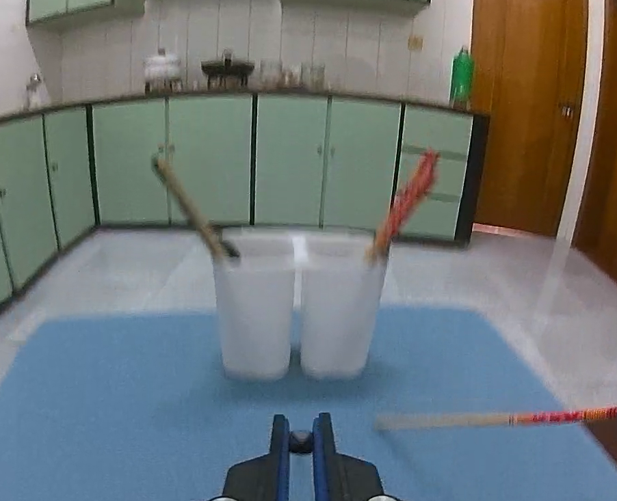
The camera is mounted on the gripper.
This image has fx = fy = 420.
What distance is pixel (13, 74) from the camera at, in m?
roughly 1.889 m
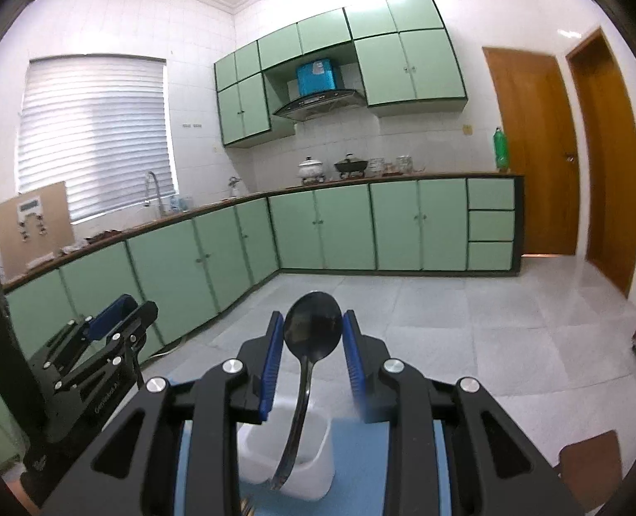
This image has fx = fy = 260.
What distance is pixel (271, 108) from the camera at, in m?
roughly 2.069 m
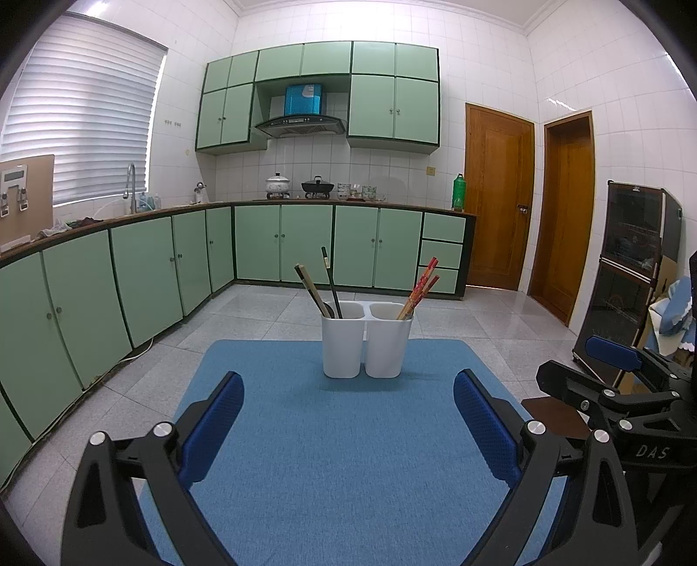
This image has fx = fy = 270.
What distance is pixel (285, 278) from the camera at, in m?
roughly 2.358 m
